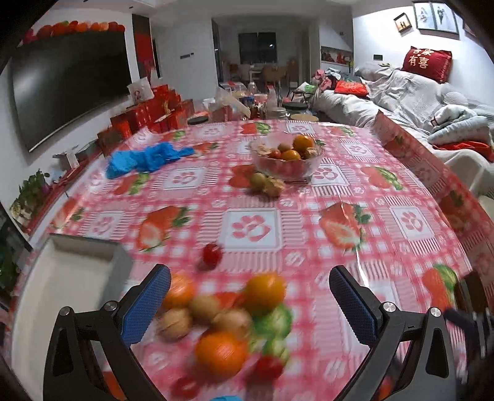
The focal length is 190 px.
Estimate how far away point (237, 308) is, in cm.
16.3
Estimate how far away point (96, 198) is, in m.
0.318
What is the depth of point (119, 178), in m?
0.370
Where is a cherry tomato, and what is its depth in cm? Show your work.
Pixel: (211, 252)
Edges: (203, 248), (220, 260)
Span in pixels = √((220 − 203)² + (260 − 248)²) = 21 px
Actual span ≈ 2.2 cm
Distance = focal length × actual span / span in pixels = 190 × 2.2 / 21 = 19.9 cm
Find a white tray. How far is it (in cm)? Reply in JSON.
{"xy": [100, 266], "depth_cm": 19.3}
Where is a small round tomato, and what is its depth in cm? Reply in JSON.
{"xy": [268, 368], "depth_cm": 10.8}
